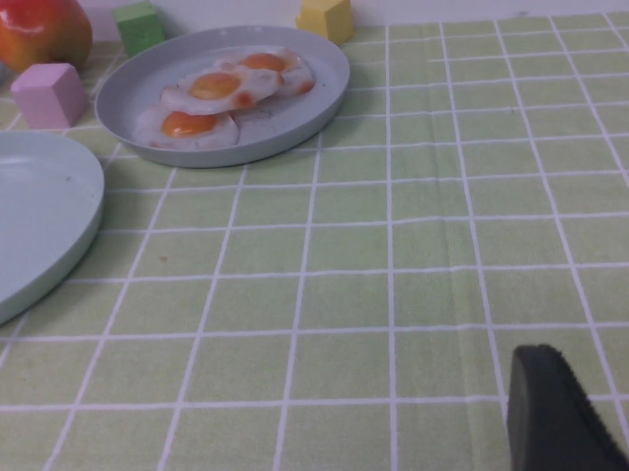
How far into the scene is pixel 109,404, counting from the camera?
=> Close to 27.7 cm.
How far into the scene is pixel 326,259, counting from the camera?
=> Close to 32.9 cm.
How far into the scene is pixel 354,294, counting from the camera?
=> Close to 30.7 cm.
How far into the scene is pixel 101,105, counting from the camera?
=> Close to 44.9 cm.
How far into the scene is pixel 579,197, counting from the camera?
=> Close to 34.1 cm.
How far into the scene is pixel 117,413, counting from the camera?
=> Close to 27.2 cm.
